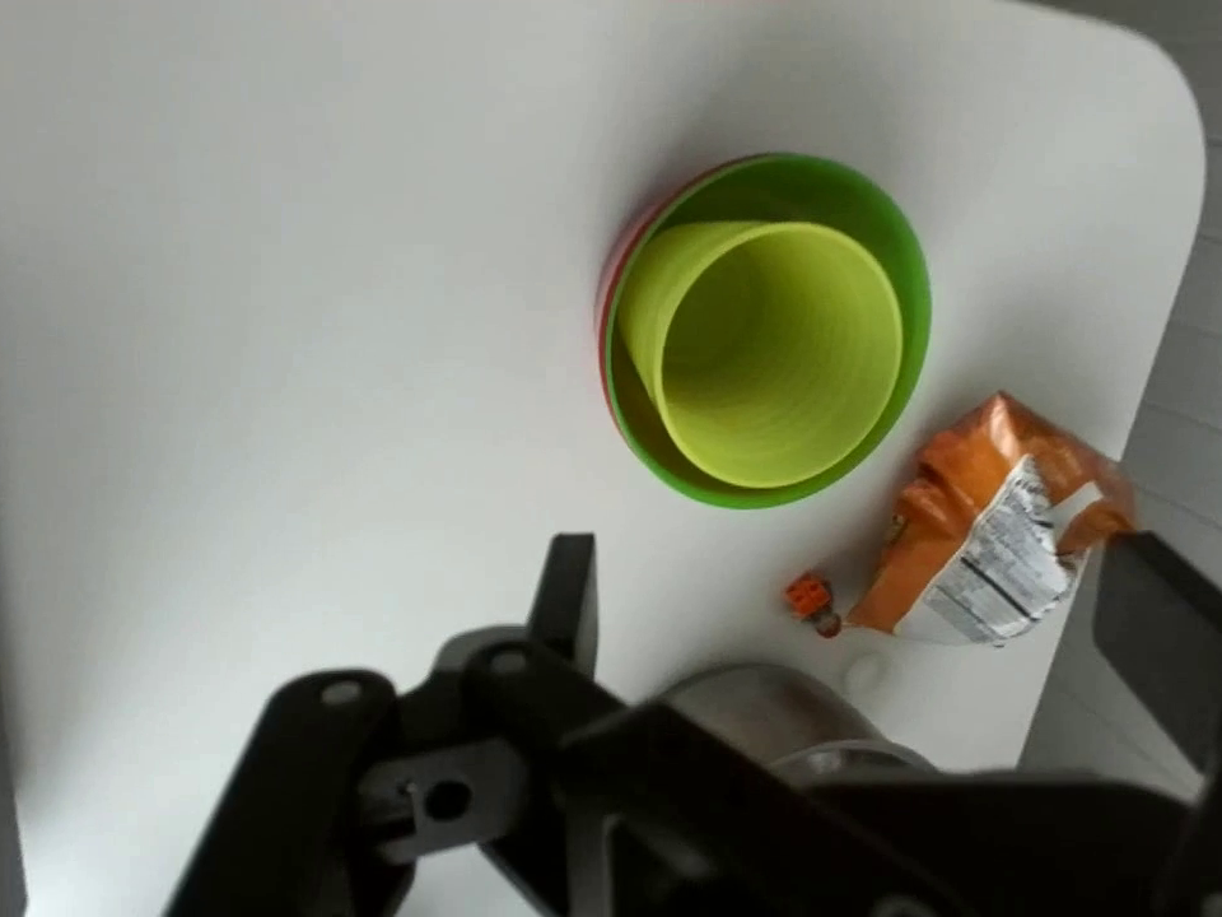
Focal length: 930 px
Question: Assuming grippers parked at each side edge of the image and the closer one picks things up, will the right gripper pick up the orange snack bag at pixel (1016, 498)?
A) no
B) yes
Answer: B

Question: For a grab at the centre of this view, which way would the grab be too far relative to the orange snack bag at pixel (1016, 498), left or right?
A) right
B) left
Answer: B

